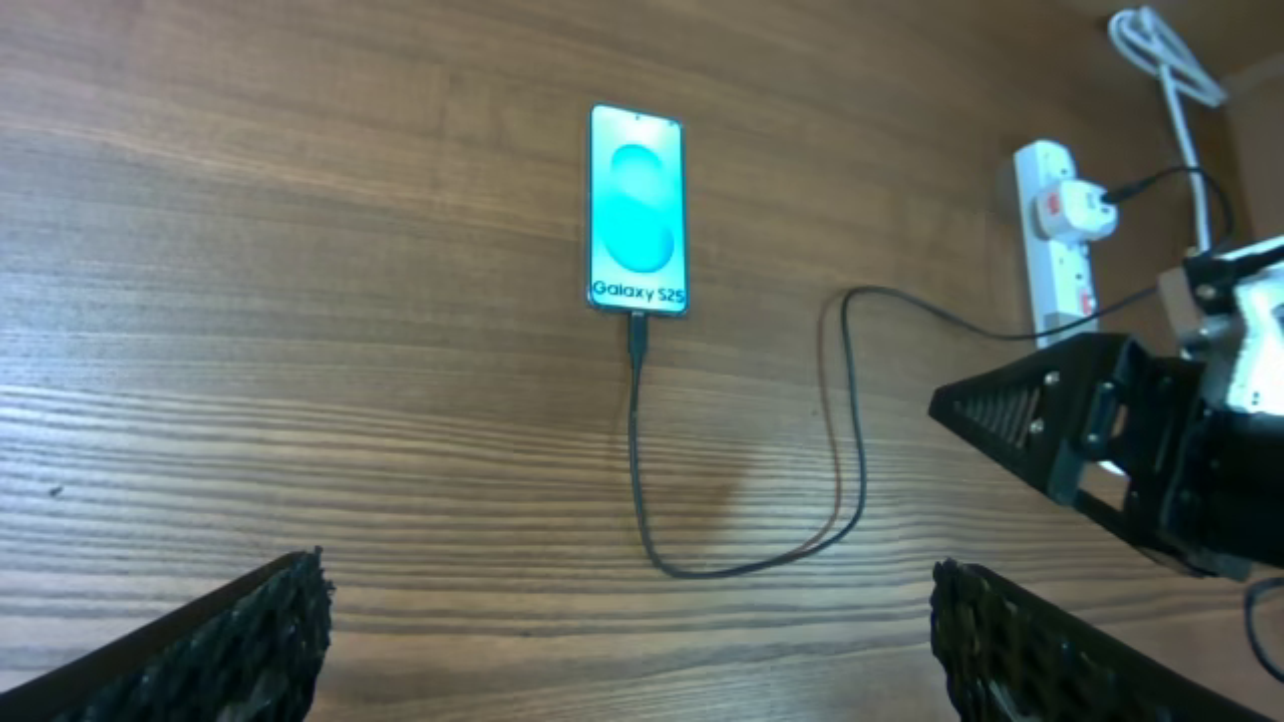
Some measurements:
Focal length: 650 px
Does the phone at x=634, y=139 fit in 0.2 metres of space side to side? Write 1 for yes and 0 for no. 1
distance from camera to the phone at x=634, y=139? Maybe 45.1 centimetres.
